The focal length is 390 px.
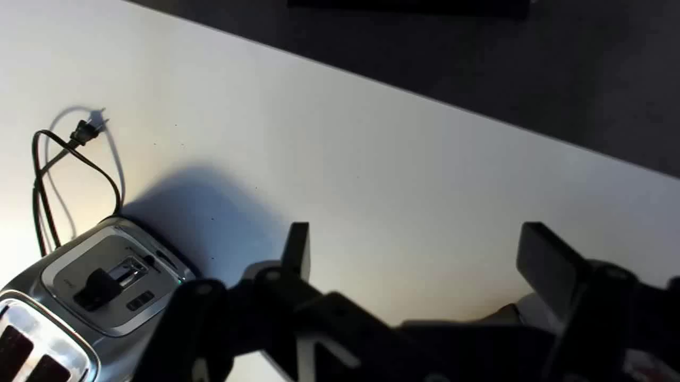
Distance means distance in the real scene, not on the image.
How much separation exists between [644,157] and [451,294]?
265 millimetres

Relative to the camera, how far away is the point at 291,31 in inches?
17.99

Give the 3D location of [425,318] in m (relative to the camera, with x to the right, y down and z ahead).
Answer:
(0.111, 0.169, 0.524)

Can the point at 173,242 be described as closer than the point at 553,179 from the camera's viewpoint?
No

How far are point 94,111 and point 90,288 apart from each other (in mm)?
236

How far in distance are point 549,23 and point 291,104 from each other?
291 millimetres

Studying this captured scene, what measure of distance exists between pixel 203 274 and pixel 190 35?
32.6 centimetres

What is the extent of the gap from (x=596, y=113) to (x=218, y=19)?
0.444 m

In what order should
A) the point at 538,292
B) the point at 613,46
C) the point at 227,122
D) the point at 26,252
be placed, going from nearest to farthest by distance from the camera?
the point at 538,292, the point at 613,46, the point at 227,122, the point at 26,252

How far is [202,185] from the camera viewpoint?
1.726 feet

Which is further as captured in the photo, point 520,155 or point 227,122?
point 227,122

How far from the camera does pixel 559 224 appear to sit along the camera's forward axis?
17.82 inches

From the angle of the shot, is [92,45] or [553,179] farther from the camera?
[92,45]

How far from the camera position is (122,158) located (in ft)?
1.763

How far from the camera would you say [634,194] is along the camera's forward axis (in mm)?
429

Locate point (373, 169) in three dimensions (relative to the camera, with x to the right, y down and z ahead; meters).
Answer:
(0.038, -0.028, 0.474)

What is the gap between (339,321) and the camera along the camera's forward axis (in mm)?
89

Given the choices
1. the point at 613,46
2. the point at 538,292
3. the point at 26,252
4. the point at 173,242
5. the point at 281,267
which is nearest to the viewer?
the point at 281,267

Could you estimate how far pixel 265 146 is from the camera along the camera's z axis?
49.1cm

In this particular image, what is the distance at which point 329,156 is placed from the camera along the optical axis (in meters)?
0.480

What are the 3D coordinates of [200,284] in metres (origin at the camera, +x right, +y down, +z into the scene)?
(-0.039, 0.025, 0.107)

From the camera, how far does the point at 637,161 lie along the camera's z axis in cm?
42.3

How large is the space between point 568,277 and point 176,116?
0.489 metres
